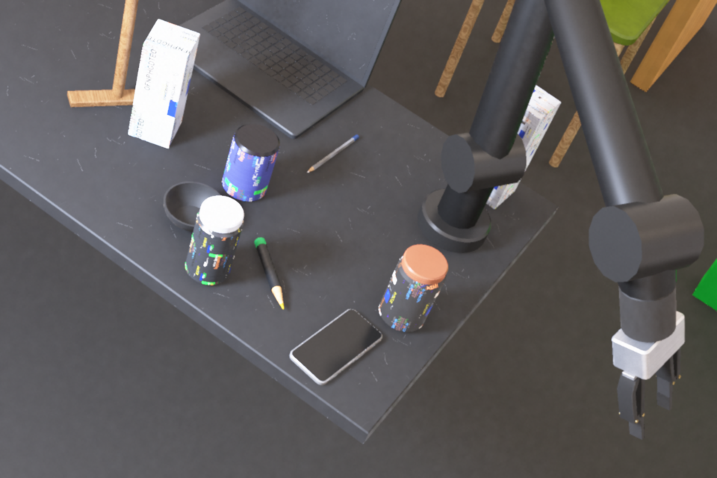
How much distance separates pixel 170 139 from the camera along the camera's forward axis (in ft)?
6.121

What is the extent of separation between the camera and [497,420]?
248.8cm

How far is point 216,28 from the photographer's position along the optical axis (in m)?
2.103

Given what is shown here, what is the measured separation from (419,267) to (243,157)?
1.103 ft

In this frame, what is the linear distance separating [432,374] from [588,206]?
807mm

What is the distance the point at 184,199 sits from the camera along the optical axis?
5.878 ft

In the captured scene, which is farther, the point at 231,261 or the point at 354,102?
the point at 354,102

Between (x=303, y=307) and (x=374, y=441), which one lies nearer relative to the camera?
(x=303, y=307)

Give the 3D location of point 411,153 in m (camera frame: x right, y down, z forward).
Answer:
(0.096, -0.153, 2.032)

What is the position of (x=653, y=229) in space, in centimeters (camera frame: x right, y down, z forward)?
(34.8, -1.1, 133.6)

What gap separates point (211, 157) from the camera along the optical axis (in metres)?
1.887

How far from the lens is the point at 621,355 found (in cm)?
146.7

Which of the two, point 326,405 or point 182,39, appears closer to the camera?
point 326,405

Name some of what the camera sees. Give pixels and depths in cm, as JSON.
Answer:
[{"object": "laptop", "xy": [292, 54], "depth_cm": 211.0}]

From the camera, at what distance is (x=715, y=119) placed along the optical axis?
3.513 metres

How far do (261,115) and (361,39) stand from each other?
0.242 m

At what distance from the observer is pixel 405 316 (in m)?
1.709

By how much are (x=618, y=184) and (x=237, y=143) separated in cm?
63.7
